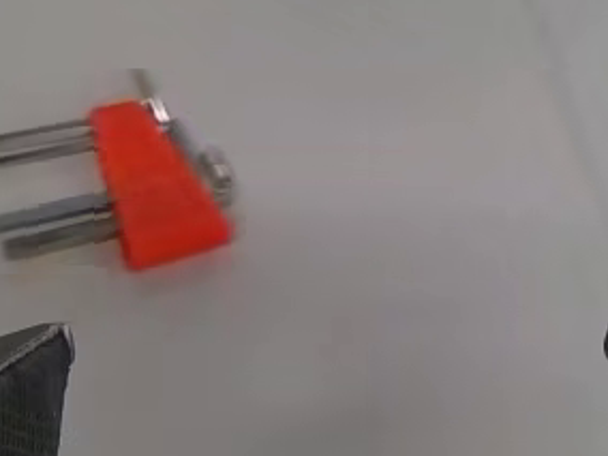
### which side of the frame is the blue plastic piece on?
It's on the left, but the plastic piece is red-orange, not blue.

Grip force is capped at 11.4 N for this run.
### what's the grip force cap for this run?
The cap is 11.4 N.

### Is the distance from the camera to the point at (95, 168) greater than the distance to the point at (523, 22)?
no

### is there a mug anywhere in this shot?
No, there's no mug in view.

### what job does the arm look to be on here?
probably handling a hex key set

